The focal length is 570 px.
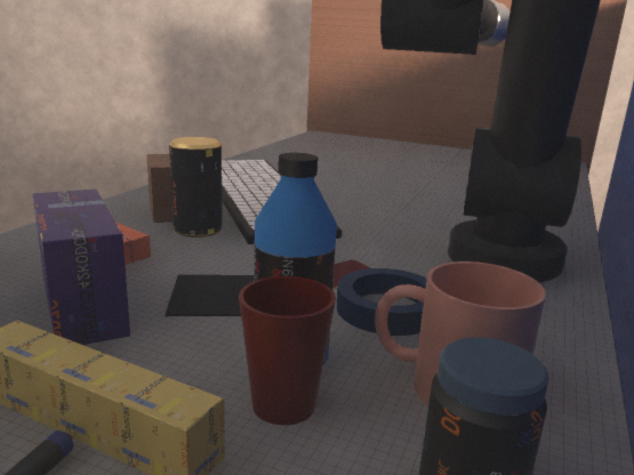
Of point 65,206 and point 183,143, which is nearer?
point 65,206

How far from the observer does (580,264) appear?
732 millimetres

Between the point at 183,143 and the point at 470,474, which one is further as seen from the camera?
the point at 183,143

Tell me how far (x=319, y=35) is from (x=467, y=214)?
994 millimetres

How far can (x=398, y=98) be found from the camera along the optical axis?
4.925 feet

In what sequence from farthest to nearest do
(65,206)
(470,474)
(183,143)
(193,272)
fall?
(183,143) > (193,272) > (65,206) > (470,474)

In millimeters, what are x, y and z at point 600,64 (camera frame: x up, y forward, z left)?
(393, 1303, -643)

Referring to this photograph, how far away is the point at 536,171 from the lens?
0.635 m

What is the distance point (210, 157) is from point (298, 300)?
1.167ft

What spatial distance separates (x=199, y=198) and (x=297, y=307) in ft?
1.155

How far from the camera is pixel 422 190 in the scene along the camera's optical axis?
1.051m

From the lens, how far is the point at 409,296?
43.9 cm

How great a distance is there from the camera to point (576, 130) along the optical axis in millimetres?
1361

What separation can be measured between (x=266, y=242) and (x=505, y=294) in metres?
0.195

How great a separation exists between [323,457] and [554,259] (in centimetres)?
41.3

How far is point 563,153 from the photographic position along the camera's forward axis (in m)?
0.635

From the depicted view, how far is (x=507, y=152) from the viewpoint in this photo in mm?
638

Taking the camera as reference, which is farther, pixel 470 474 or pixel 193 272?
pixel 193 272

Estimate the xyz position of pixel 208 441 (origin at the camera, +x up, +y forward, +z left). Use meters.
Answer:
(-0.124, 0.347, 0.066)

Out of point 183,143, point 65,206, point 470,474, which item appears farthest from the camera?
point 183,143

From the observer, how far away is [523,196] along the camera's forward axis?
64.6cm

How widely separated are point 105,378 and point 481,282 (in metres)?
0.292

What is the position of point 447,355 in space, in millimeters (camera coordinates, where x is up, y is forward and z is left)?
(-64, 309, -71)
